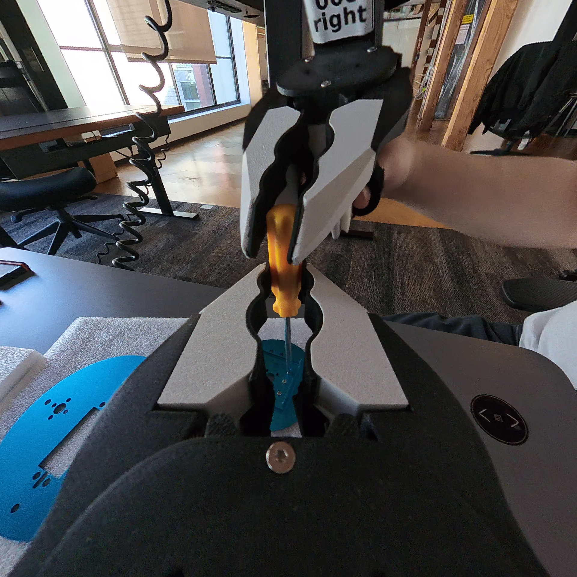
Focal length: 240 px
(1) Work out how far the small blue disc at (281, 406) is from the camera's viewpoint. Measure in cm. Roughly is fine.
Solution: 19cm
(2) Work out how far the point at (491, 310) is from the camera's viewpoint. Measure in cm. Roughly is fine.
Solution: 119cm
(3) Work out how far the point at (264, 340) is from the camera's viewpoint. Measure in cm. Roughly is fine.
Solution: 23cm
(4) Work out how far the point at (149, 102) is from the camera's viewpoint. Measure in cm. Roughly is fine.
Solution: 385cm
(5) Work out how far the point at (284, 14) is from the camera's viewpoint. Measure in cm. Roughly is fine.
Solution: 39cm
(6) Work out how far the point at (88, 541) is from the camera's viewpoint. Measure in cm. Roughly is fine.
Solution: 4cm
